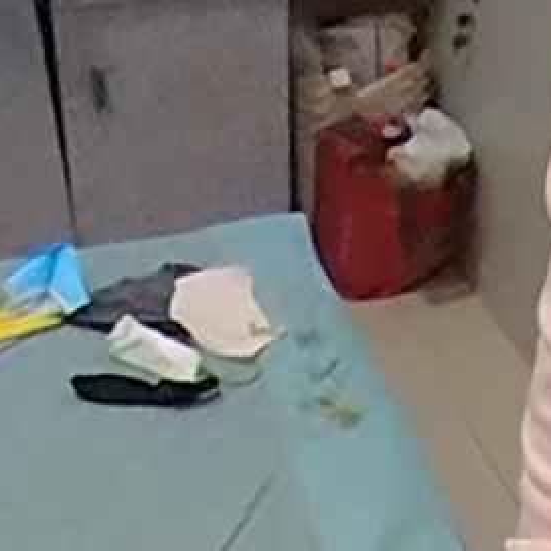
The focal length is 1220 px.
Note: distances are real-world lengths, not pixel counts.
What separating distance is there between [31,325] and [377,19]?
1.009 metres

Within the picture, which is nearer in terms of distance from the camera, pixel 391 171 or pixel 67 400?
pixel 67 400

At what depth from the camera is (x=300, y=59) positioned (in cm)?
204.0

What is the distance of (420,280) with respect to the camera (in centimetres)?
198.4

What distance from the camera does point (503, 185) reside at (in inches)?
80.20

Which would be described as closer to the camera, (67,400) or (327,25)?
(67,400)

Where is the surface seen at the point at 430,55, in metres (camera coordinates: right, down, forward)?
(0.267, -0.380, 2.082)

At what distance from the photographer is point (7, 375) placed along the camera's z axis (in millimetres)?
1191

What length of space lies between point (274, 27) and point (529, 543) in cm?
161.9

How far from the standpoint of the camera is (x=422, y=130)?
2044mm

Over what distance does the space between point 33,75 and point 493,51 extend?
2.535 feet

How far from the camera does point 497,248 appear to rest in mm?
2026

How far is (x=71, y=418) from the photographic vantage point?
1.135 m

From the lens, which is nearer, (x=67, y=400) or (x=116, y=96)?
(x=67, y=400)

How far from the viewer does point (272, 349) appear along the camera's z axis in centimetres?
122.7

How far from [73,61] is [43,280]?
71.9 cm

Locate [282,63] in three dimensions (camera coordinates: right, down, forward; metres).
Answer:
(0.012, -0.352, 2.019)

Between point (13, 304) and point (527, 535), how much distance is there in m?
0.936

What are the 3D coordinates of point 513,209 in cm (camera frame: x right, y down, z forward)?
(40.2, -11.1, 203.6)

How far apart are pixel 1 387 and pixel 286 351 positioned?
0.897 feet

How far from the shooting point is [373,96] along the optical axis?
6.874ft
